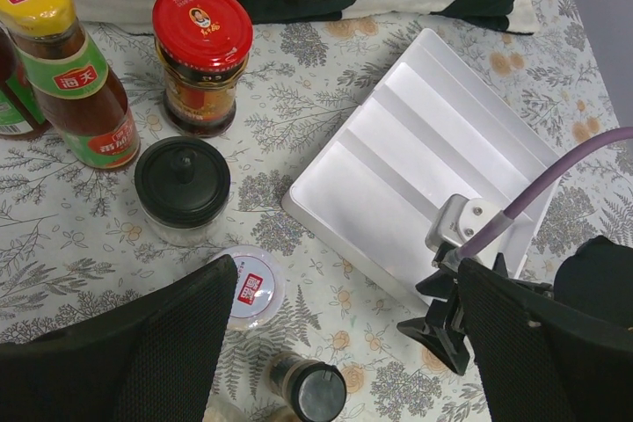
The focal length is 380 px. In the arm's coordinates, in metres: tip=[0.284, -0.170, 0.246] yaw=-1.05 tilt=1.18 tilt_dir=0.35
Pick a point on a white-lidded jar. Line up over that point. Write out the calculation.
White-lidded jar: pixel (262, 281)
Going straight down, the gripper lands at: (274, 289)
Offset right in the image ≈ -0.010 m
Offset up in the image ≈ 0.005 m
Image right, in the arm's axes = (cos(yaw), sin(yaw)) = (cos(-1.05), sin(-1.05)) = (0.498, -0.867)
Image up, in the arm's axes = (-sin(yaw), cos(yaw)) = (0.867, 0.498)
Move = offset right × image right + offset up × image up = -0.010 × (0.498, -0.867) + 0.005 × (0.867, 0.498) = (-0.001, 0.011) m
New position = tip + move = (0.284, -0.170) + (-0.001, 0.011) = (0.283, -0.159) m
Length of the move = √((-0.001)² + 0.011²) = 0.011 m
Already lined up (within 0.02 m)? 0.011 < 0.02, so yes
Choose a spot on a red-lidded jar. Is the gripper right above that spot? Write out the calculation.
Red-lidded jar: pixel (202, 26)
Going straight down, the gripper lands at: (274, 289)
Offset right in the image ≈ -0.070 m
Offset up in the image ≈ 0.172 m
Image right, in the arm's axes = (cos(yaw), sin(yaw)) = (cos(-1.05), sin(-1.05)) = (0.498, -0.867)
Image up, in the arm's axes = (-sin(yaw), cos(yaw)) = (0.867, 0.498)
Move = offset right × image right + offset up × image up = -0.070 × (0.498, -0.867) + 0.172 × (0.867, 0.498) = (0.114, 0.146) m
New position = tip + move = (0.284, -0.170) + (0.114, 0.146) = (0.398, -0.024) m
Length of the move = √(0.114² + 0.146²) = 0.185 m
Lined up (within 0.02 m)? 0.185 ≥ 0.02, so no
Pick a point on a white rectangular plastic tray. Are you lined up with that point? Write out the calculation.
White rectangular plastic tray: pixel (432, 142)
Going straight down, the gripper lands at: (274, 289)
Offset right in the image ≈ 0.208 m
Offset up in the image ≈ 0.198 m
Image right, in the arm's axes = (cos(yaw), sin(yaw)) = (cos(-1.05), sin(-1.05)) = (0.498, -0.867)
Image up, in the arm's axes = (-sin(yaw), cos(yaw)) = (0.867, 0.498)
Move = offset right × image right + offset up × image up = 0.208 × (0.498, -0.867) + 0.198 × (0.867, 0.498) = (0.275, -0.082) m
New position = tip + move = (0.284, -0.170) + (0.275, -0.082) = (0.559, -0.252) m
Length of the move = √(0.275² + (-0.082)²) = 0.287 m
Lined up (within 0.02 m)? 0.287 ≥ 0.02, so no
